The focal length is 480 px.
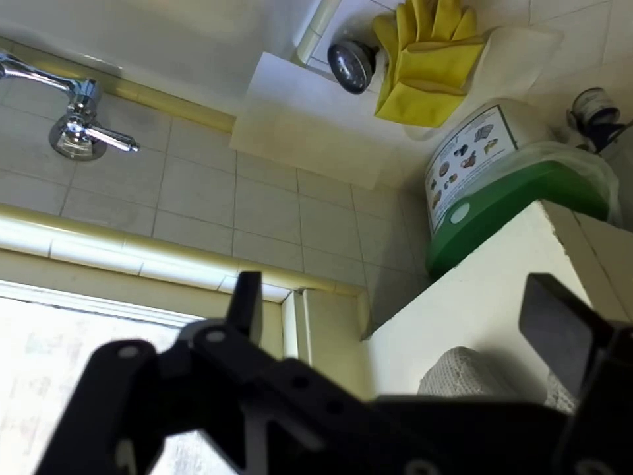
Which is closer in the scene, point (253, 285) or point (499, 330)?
point (253, 285)

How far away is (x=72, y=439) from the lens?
0.081m

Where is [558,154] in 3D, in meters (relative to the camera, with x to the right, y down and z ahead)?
(0.318, -0.110, 0.651)

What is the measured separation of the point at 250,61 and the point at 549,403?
26.20 inches

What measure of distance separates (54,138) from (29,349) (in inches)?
10.55

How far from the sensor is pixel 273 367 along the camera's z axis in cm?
9.6

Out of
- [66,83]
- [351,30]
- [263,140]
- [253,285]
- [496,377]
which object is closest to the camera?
[253,285]

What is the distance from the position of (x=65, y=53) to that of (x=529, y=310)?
73.0cm

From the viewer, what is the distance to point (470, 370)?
43.5 cm

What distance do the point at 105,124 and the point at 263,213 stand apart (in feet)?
0.844

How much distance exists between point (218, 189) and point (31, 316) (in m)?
0.294

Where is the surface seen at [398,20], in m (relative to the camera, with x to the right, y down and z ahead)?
(0.107, -0.285, 0.639)

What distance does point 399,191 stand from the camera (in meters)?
0.936

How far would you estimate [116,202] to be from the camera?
61.2 centimetres

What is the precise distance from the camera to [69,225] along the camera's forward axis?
0.562 meters

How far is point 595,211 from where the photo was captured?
2.169ft

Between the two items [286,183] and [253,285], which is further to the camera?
[286,183]

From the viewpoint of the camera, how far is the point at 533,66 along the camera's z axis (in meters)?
0.750

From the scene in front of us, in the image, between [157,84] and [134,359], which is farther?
[157,84]

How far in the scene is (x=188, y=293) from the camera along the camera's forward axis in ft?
2.148

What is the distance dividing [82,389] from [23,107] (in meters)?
0.667

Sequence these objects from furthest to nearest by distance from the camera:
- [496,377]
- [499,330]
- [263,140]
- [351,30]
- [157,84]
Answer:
[263,140] → [157,84] → [351,30] → [499,330] → [496,377]

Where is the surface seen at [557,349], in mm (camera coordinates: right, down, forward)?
(69, 32, 141)
